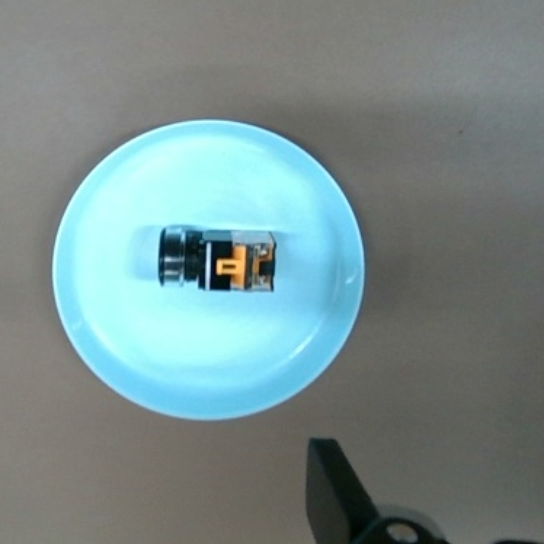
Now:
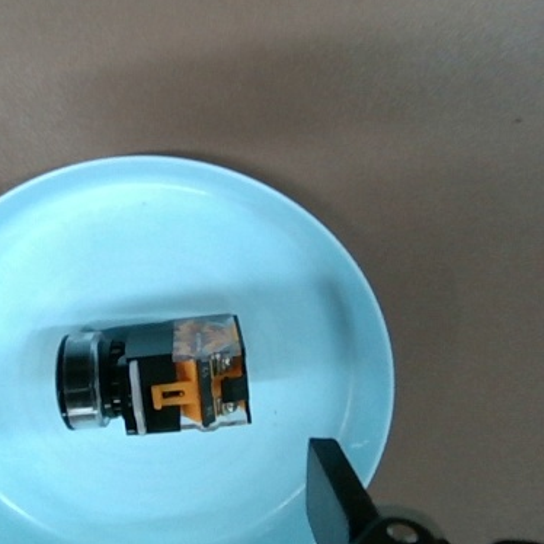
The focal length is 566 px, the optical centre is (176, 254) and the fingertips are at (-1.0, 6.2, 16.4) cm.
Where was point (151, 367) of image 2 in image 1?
[218, 247]
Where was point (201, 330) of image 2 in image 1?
[248, 235]
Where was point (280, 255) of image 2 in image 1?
[302, 196]
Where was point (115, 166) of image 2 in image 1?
[210, 126]
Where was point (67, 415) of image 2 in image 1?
[163, 274]
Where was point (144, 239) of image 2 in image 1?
[220, 175]
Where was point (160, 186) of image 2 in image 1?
[235, 143]
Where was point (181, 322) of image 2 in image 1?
[235, 231]
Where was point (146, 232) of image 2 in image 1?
[222, 170]
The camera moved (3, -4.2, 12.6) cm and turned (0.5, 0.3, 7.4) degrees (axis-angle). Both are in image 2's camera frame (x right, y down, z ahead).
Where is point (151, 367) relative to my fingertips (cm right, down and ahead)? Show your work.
In image 1: (218, 247)
Lens distortion: small
Without the rotation = (218, 247) rotated by (-0.5, -0.3, -7.4) degrees = (214, 247)
Parallax in y = 247 - 367 = -120 px
Pixels from centre = 247 - 254 = -7 px
Depth = (focal length × move down - pixels from centre × move ahead) / parallax = (566 × (-4.2) - (-7) × 12.6) / (-120) = (-2377.2 - (-88.2)) / (-120) = -2289 / (-120) = 19.1 cm
Right of the camera = (x - centre x) × depth / focal length = (151 - 176) × 19.1 / 566 = -0.8 cm
Down from the camera = (y - centre y) × depth / focal length = (367 - 254) × 19.1 / 566 = 3.8 cm
From the fingertips = (right, down, depth) - fingertips = (-0.8, 3.8, 19.1) - (-1.0, 6.2, 16.4) = (0.2, -2.4, 2.7) cm
If I closed now, would that point be between the fingertips? no
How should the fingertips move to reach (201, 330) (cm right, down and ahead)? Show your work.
In image 1: (248, 235)
Lens distortion: small
Without the rotation = (248, 235) rotated by (-0.5, -0.3, -7.4) degrees = (242, 231)
Parallax in y = 231 - 330 = -99 px
Pixels from centre = 231 - 254 = -23 px
Depth = (focal length × move down - pixels from centre × move ahead) / parallax = (566 × (-4.2) - (-23) × 12.6) / (-99) = (-2377.2 - (-289.8)) / (-99) = -2087.4 / (-99) = 21.1 cm
Right of the camera = (x - centre x) × depth / focal length = (201 - 176) × 21.1 / 566 = 0.9 cm
Down from the camera = (y - centre y) × depth / focal length = (330 - 254) × 21.1 / 566 = 2.8 cm
From the fingertips = (right, down, depth) - fingertips = (0.9, 2.8, 21.1) - (-1.0, 6.2, 16.4) = (1.9, -3.4, 4.7) cm
If I closed now, would that point be between the fingertips? no
